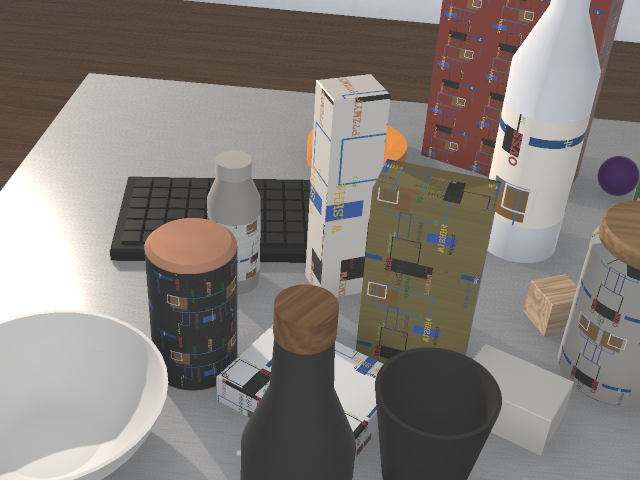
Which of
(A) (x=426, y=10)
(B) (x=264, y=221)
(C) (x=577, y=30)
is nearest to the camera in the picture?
(C) (x=577, y=30)

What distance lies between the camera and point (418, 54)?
331.2cm

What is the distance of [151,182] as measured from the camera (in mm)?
880

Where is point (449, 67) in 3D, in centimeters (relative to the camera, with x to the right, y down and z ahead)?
(13.7, -18.3, 91.3)

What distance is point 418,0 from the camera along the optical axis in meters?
3.537

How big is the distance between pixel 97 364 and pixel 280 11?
313.3 cm

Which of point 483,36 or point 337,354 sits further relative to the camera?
point 483,36

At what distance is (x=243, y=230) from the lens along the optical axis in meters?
0.725

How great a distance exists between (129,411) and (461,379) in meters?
0.239

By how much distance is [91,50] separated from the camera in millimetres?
3180

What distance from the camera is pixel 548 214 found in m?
0.795

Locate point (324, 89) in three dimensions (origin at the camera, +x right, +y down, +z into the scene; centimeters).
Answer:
(0.3, -11.6, 66.5)

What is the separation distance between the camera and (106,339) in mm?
651

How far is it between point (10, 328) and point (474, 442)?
347mm

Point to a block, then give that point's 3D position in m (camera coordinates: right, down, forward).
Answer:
(550, 303), at (0.193, 0.053, 0.721)

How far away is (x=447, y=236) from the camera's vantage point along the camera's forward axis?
0.615 meters

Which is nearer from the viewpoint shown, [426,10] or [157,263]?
[157,263]

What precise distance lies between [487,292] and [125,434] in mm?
350
